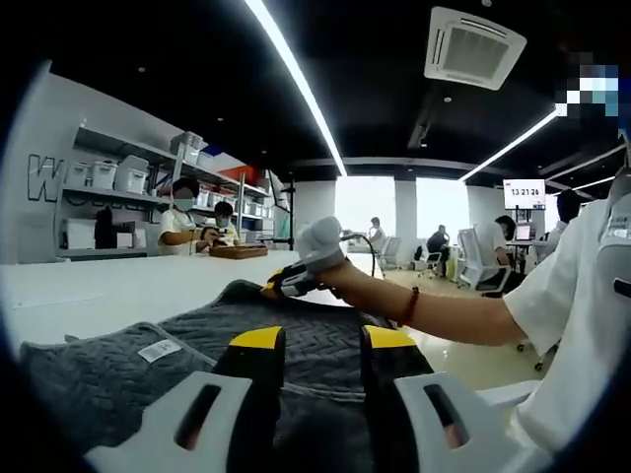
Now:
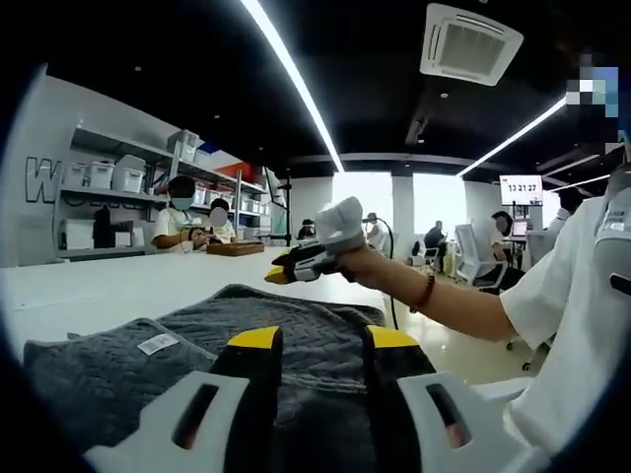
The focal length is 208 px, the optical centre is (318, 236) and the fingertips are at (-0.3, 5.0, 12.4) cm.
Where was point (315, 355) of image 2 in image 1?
[326, 363]
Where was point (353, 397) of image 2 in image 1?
[362, 405]
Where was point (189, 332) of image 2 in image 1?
[192, 338]
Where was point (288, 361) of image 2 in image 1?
[298, 369]
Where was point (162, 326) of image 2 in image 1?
[164, 331]
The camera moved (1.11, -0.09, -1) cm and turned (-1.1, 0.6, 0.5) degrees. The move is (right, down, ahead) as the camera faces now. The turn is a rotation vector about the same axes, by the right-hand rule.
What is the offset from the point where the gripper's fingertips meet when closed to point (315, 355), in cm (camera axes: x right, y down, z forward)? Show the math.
Match in image 1: (326, 363)
Lens distortion: too large to triangulate
Estimated depth ≈ 21.1 cm
Right of the camera ≈ -0.3 cm
Down from the camera ≈ 13.6 cm
Offset = (right, down, depth) - fingertips = (-0.3, 13.6, 21.1) - (-0.3, 5.0, 12.4) = (0.0, 8.6, 8.7) cm
Between the fingers? no
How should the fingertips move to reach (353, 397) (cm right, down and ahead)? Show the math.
Match in image 1: (362, 405)
Lens distortion: too large to triangulate
Estimated depth ≈ 13.0 cm
Right of the camera ≈ 2.8 cm
Down from the camera ≈ 13.1 cm
Offset = (right, down, depth) - fingertips = (2.8, 13.1, 13.0) - (-0.3, 5.0, 12.4) = (3.1, 8.1, 0.6) cm
Between the fingers? no
